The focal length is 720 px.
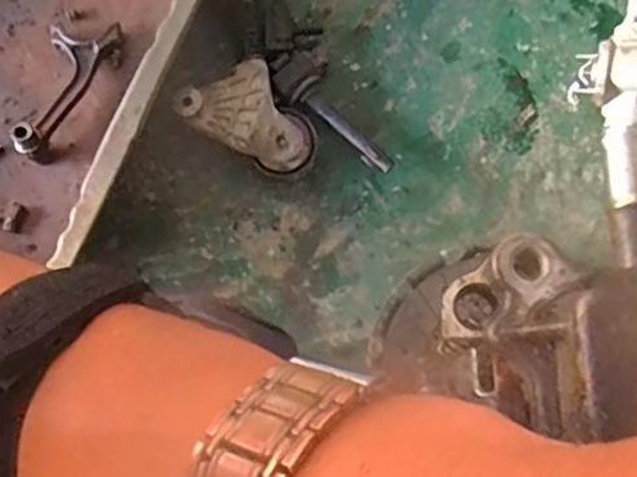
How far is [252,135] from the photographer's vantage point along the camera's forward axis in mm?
693

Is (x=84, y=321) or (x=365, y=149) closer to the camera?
(x=84, y=321)

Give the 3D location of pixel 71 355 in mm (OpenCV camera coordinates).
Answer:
(-54, 26, 154)

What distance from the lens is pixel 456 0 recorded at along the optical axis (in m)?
0.778

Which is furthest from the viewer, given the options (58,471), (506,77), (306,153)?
(506,77)

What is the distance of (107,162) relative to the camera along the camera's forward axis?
2.008 ft

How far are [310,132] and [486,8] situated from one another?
250 mm

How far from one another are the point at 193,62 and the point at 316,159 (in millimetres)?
158

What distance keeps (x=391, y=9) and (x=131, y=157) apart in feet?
1.041

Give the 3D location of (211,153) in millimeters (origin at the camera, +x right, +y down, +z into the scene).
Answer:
(-107, -86, 712)

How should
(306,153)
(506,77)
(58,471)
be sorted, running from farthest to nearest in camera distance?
(506,77) > (306,153) > (58,471)

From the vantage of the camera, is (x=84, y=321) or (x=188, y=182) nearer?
(x=84, y=321)

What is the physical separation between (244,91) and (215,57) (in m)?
0.057

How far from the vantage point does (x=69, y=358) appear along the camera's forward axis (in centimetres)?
15.4

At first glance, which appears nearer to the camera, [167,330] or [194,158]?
[167,330]

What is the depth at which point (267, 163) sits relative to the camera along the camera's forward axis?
27.33 inches

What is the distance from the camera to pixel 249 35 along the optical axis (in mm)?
719

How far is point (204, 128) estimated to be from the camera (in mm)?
692

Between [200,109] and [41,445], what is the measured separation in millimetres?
570

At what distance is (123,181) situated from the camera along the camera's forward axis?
28.06 inches

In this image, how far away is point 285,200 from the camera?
2.374 ft

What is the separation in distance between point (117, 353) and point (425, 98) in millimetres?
644

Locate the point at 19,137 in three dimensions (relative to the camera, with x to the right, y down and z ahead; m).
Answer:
(-0.279, -0.094, 0.655)
